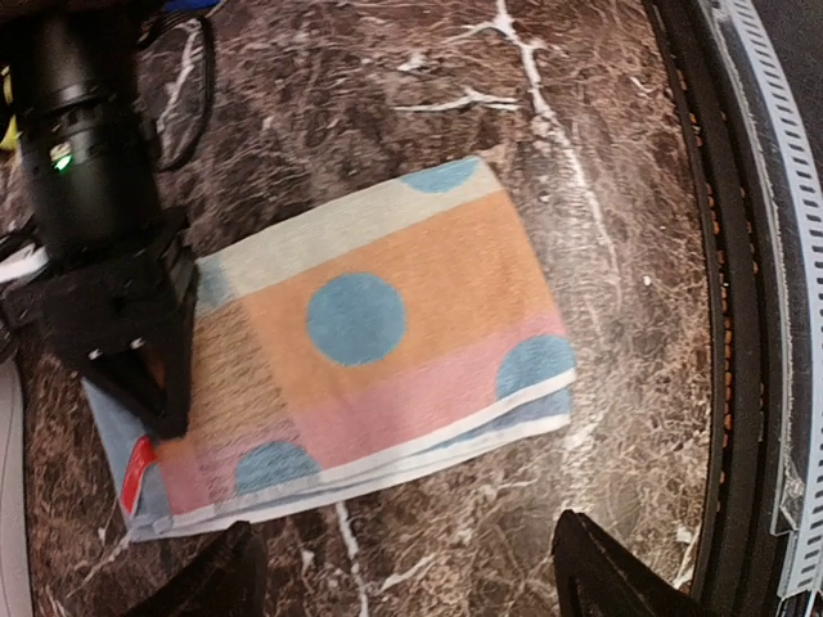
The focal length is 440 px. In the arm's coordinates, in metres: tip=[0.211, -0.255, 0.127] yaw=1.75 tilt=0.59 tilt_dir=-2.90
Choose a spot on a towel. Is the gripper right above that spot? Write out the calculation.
Towel: at (381, 341)
Spot straight below the gripper: (419, 463)
Offset right in the picture: about -0.018 m
Offset up in the picture: about 0.060 m
Picture right, in the arm's axes = (cos(yaw), sin(yaw)) = (cos(1.75), sin(1.75)) = (-0.178, 0.984)
Picture up, in the arm's axes = (-sin(yaw), cos(yaw)) = (-0.984, -0.178)
Move = offset right * picture right + offset up * picture up = -0.018 * (-0.178, 0.984) + 0.060 * (-0.984, -0.178) = (-0.056, -0.028) m
Target = tip + move = (0.211, -0.255) + (-0.056, -0.028) = (0.155, -0.283) m
Length of the move = sqrt((-0.056)^2 + (-0.028)^2) = 0.063 m
Lined up (within 0.02 m)? 0.063 >= 0.02, so no
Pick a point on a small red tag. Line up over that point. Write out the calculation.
Small red tag: at (144, 456)
Spot straight below the gripper: (419, 463)
Offset right in the picture: about -0.141 m
Offset up in the picture: about -0.001 m
Picture right, in the arm's axes = (cos(yaw), sin(yaw)) = (cos(1.75), sin(1.75)) = (-0.178, 0.984)
Picture up, in the arm's axes = (-sin(yaw), cos(yaw)) = (-0.984, -0.178)
Move = offset right * picture right + offset up * picture up = -0.141 * (-0.178, 0.984) + (-0.001) * (-0.984, -0.178) = (0.026, -0.139) m
Target = tip + move = (0.211, -0.255) + (0.026, -0.139) = (0.237, -0.394) m
Length of the move = sqrt(0.026^2 + (-0.139)^2) = 0.141 m
Already lined up (within 0.02 m)? 0.141 >= 0.02, so no
